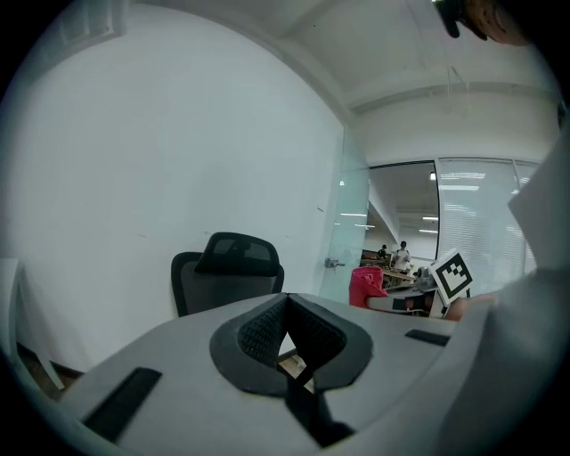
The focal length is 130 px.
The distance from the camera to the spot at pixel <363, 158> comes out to 65 in.
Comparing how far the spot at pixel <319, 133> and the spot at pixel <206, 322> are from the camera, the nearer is the spot at pixel <206, 322>.
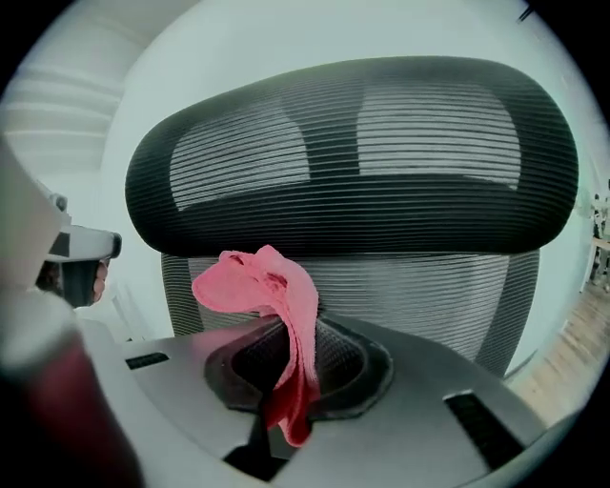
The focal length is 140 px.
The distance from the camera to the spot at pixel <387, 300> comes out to 5 in.
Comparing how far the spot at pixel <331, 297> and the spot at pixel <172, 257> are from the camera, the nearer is the spot at pixel <331, 297>.
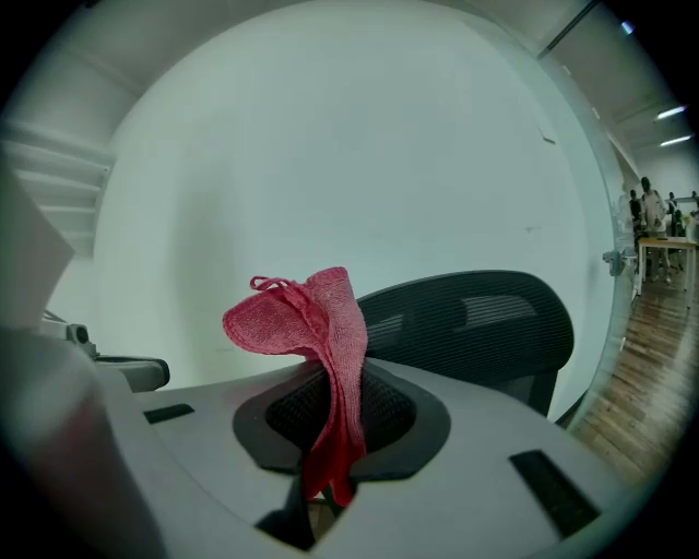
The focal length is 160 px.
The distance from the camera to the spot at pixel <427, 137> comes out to 10 in.
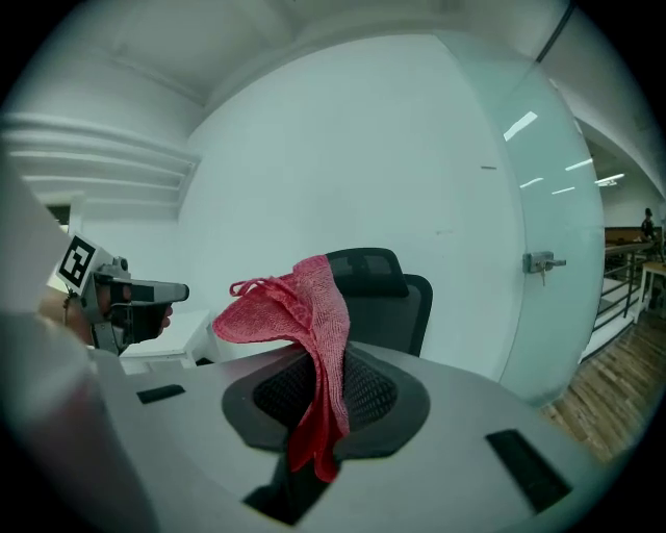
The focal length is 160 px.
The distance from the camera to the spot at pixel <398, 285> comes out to 20 in.
